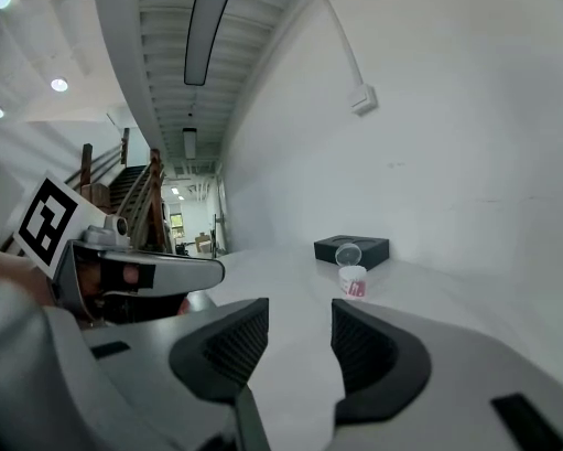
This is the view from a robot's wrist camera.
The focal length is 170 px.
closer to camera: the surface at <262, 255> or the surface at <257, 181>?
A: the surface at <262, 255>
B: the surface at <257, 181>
A: the surface at <262, 255>

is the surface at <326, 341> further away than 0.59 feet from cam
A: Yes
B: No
A: Yes

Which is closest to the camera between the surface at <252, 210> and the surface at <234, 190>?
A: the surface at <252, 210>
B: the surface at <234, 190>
A: the surface at <252, 210>

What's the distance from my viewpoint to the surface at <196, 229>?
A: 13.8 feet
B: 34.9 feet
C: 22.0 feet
A: 13.8 feet

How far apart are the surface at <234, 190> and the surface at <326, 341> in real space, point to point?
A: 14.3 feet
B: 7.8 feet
B: 7.8 feet

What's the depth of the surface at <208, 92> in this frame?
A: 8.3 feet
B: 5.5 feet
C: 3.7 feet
B: 5.5 feet

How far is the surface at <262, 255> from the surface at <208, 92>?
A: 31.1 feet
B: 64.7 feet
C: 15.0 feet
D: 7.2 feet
D: 7.2 feet

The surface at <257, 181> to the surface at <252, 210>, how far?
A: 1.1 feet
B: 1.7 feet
A: 1.1 feet

